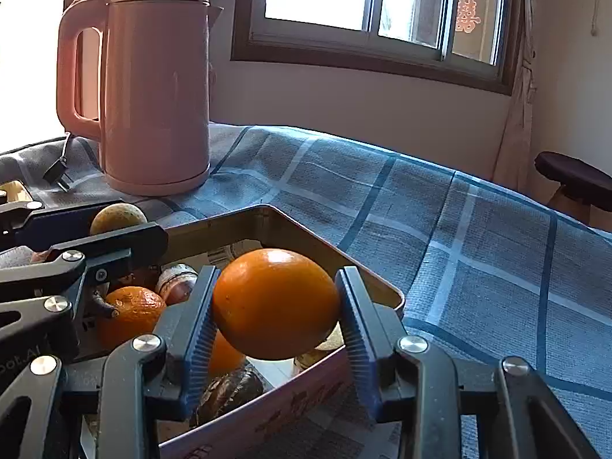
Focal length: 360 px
<question>After a vertical flip (top swapped with bottom), which half of the image would the pink kettle be in, right or left?</question>
<answer>left</answer>
<question>If this photo were mirrored horizontally, would the orange at pixel (273, 303) appear to the left or right of the pink kettle?</question>
<answer>left</answer>
<question>If the pink kettle were used as a stand-in for the size of the orange at pixel (273, 303), would that overestimate or underestimate the size of the orange at pixel (273, 303)?</question>
<answer>overestimate</answer>
